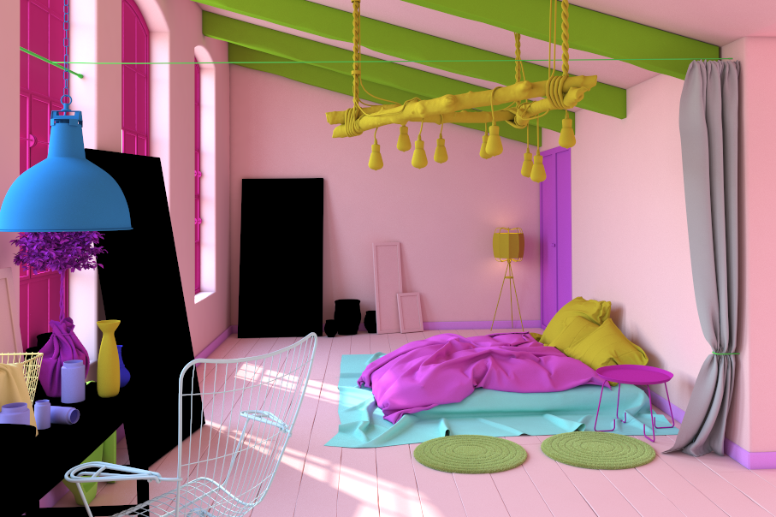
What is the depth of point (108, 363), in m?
3.873
